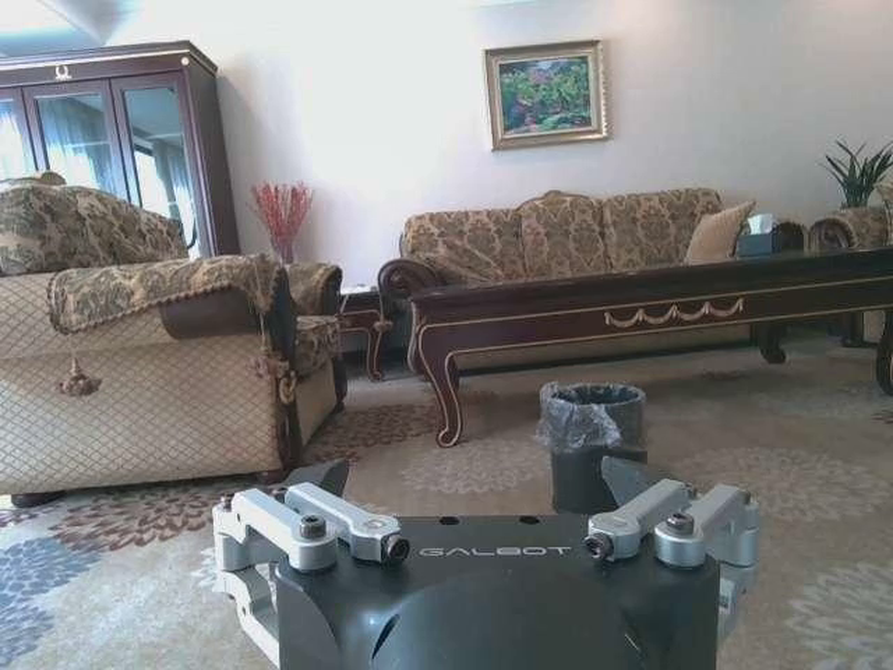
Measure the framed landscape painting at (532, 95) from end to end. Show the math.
True span: about 77.0 cm
Endpoints: (489, 99), (605, 89)
Span in pixels = sqrt((605 - 489)^2 + (99 - 89)^2) = 116 px
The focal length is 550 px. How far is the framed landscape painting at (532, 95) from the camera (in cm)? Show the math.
Depth = focal length * true span / span in pixels = 550 * 77.0 / 116 = 365.1 cm
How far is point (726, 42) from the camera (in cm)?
362.4
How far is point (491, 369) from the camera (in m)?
2.948
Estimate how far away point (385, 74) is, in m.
3.623
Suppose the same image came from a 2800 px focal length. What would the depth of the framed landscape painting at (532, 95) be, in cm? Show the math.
Depth = focal length * true span / span in pixels = 2800 * 77.0 / 116 = 1858.6 cm
